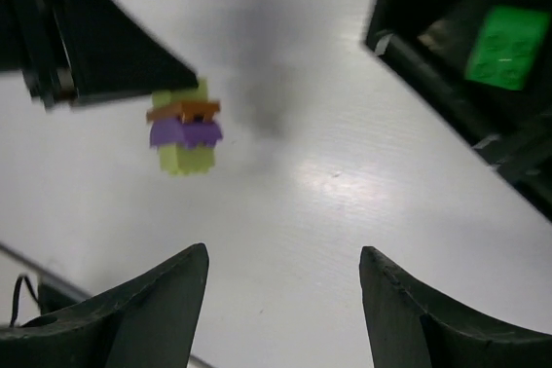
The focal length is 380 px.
Q: If an object sitting exactly at the photo's centre swapped places with the black divided tray at pixel column 535, row 133, which way would the black divided tray at pixel column 535, row 133 move, left or right?
A: Left.
Q: Which edge of the image, right or left, is the gripper closer to than the green brick at pixel column 509, row 41 is?
A: Left.
